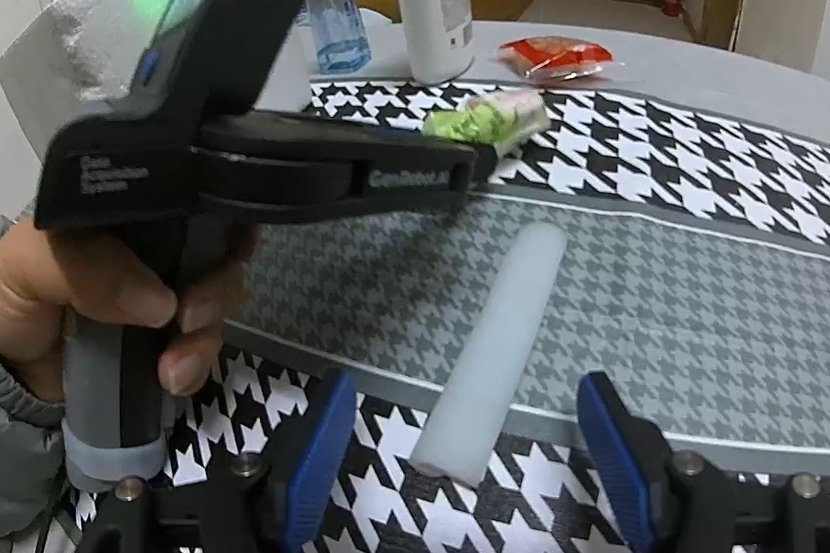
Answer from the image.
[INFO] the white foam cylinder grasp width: 22 mm.
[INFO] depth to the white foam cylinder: 147 mm.
